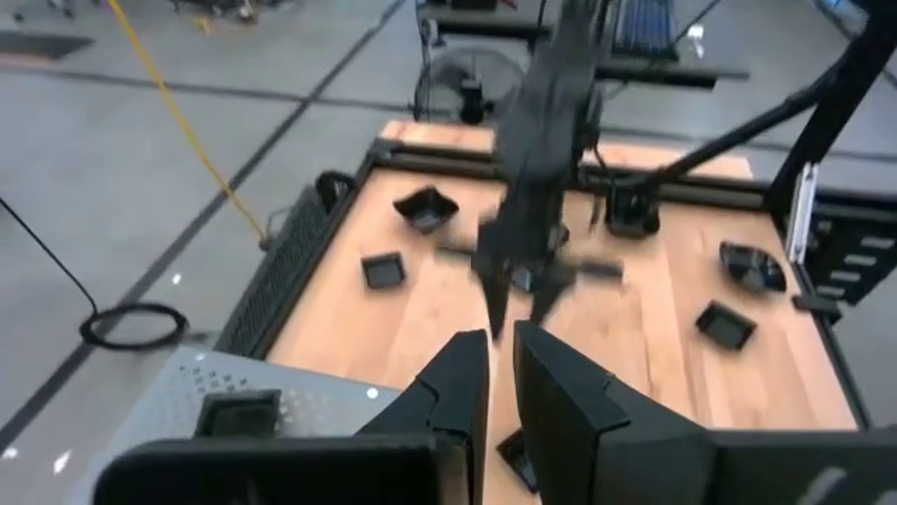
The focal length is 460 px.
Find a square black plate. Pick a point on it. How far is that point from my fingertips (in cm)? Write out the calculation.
Where the fingertips would meet: pixel (494, 336), depth ~ 11.0 cm
Square black plate: pixel (384, 268), depth ~ 69.2 cm
Ahead = object depth - fingertip depth = 69.2 - 11.0 = 58.2 cm
Right of the fingertips ~ -11.2 cm
Down from the fingertips ~ -0.1 cm
Total distance = sqrt(ahead**2 + right**2 + down**2) = sqrt(58.2**2 + (-11.2)**2 + (-0.1)**2) = 59.3 cm
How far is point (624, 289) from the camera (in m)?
0.67
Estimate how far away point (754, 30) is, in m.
3.65
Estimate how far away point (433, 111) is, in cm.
212.6
